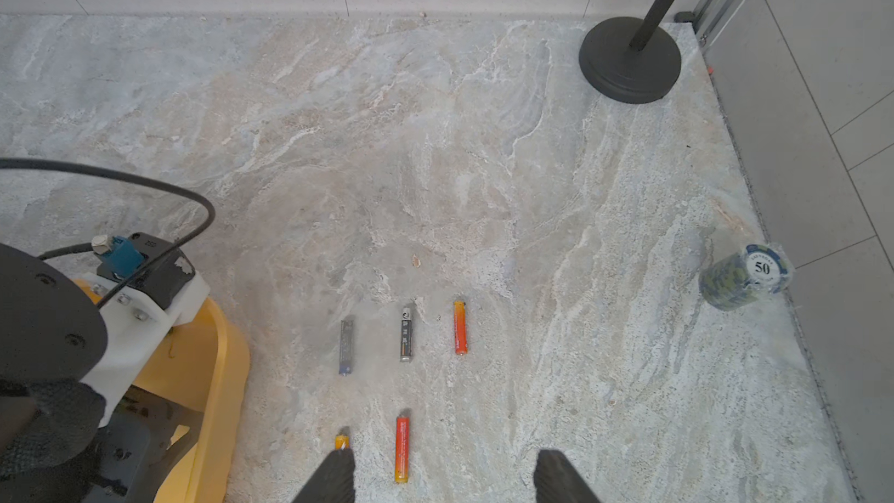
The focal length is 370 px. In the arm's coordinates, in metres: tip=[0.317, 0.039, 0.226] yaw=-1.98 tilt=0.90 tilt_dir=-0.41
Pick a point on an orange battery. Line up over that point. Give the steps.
Orange battery: at (402, 419)
Going straight down, the gripper lands at: (444, 447)
Gap right in the image ≈ -0.034 m
Gap up in the image ≈ 0.019 m
Image right, in the arm's axes = (cos(yaw), sin(yaw)) = (cos(-1.98), sin(-1.98)) = (-0.398, -0.917)
Image up, in the arm's axes = (-sin(yaw), cos(yaw)) = (0.917, -0.398)
Move = gap right * image right + gap up * image up = -0.034 * (-0.398, -0.917) + 0.019 * (0.917, -0.398) = (0.031, 0.024) m
Goal = tip + move = (0.317, 0.039) + (0.031, 0.024) = (0.348, 0.063) m
Length of the move = sqrt(0.031^2 + 0.024^2) = 0.039 m
Lined up before moving (within 0.02 m)? 0.039 >= 0.02, so no
